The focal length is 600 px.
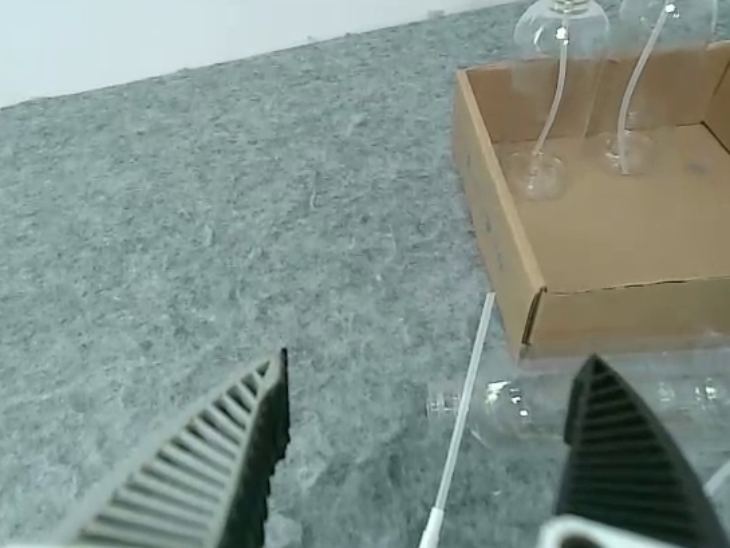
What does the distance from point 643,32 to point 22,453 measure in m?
0.37

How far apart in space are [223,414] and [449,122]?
1.135ft

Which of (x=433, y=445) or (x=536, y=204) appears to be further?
(x=536, y=204)

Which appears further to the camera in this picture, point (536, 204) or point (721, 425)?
point (536, 204)

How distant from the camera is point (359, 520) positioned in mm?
242

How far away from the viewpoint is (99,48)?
0.47 meters

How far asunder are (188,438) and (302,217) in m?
0.27

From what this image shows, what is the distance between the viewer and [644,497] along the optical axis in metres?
0.09

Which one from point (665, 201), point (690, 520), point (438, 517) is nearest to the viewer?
point (690, 520)

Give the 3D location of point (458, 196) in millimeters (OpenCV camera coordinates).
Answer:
(56, -46, 360)

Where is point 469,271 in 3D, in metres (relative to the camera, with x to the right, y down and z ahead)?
(0.055, -0.001, 0.321)

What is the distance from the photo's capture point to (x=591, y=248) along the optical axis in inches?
13.11

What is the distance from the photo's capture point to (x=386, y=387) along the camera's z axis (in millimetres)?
279

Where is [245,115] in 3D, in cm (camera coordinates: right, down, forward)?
(-8.6, -11.5, 43.5)

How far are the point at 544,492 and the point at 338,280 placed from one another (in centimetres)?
14.5

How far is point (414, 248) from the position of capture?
336 millimetres

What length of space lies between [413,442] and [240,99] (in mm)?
299

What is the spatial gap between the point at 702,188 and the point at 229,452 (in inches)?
13.51

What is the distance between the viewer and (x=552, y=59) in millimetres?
296

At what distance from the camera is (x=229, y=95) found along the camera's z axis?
0.45m

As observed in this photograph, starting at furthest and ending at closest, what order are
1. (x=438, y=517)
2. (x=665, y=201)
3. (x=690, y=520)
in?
(x=665, y=201), (x=438, y=517), (x=690, y=520)

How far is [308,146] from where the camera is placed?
406 mm
